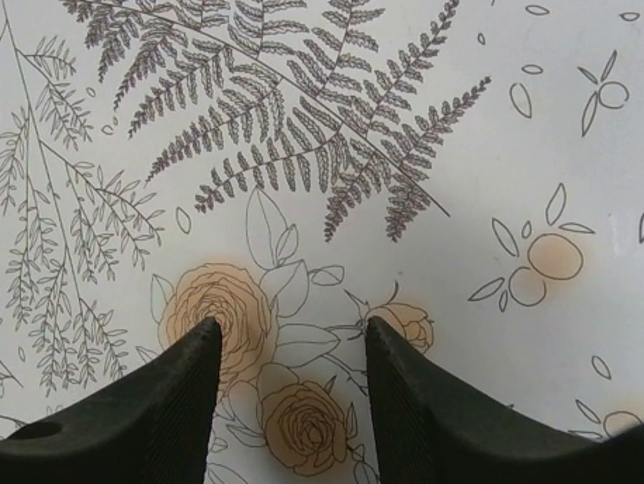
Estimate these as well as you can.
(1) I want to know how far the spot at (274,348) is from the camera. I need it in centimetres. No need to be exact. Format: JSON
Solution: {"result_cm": 16}
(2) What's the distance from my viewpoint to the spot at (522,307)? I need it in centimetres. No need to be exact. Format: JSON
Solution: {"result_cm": 14}
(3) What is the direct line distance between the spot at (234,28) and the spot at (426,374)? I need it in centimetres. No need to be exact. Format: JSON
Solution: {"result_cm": 13}
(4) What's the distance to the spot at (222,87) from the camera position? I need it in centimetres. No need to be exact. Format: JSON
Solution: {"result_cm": 18}
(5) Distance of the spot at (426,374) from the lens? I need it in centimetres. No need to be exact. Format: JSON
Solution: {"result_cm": 10}
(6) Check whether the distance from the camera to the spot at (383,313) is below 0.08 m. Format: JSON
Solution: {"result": false}
